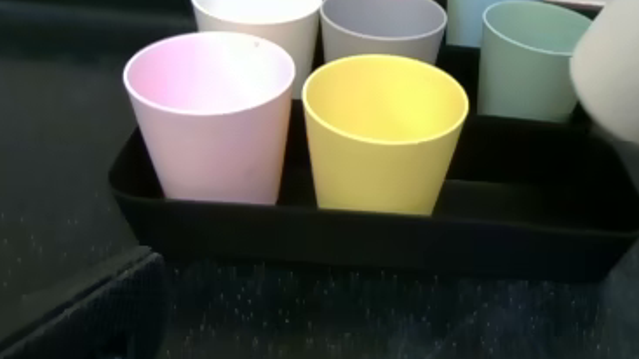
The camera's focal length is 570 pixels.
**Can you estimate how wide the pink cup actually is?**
Approx. 2.5 inches.

